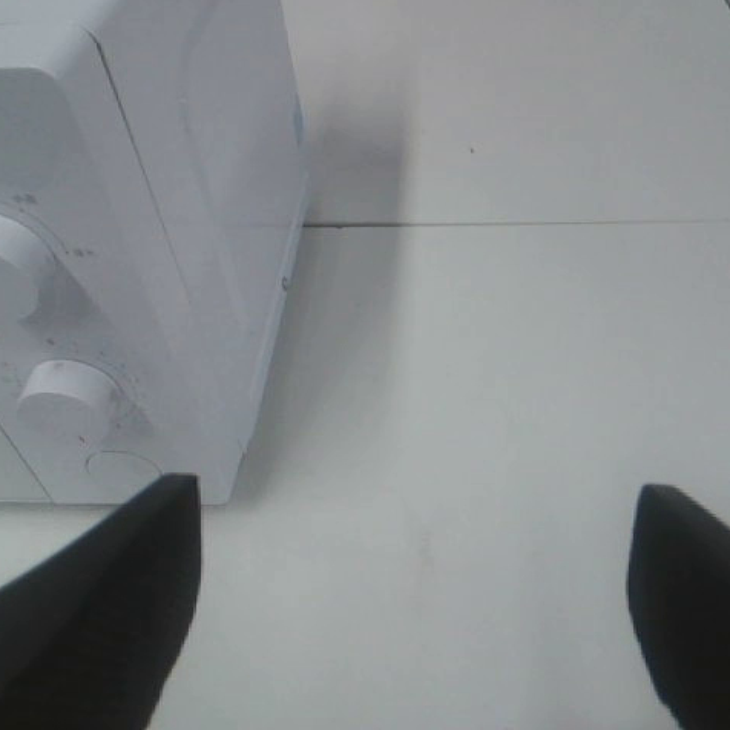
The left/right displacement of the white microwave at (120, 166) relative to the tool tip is 106mm left.
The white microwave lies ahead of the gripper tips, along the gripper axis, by 180mm.
